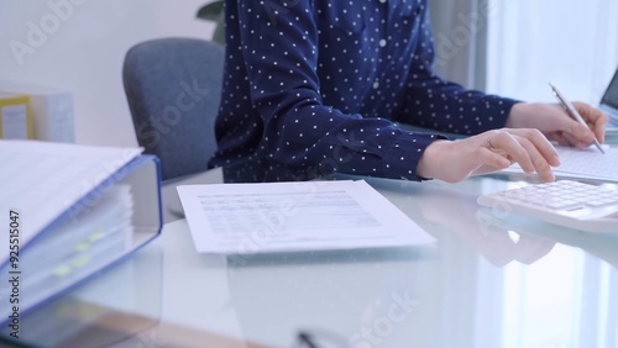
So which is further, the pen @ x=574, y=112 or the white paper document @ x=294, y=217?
It's the pen.
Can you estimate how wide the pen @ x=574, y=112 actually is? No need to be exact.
0.01 m, roughly.
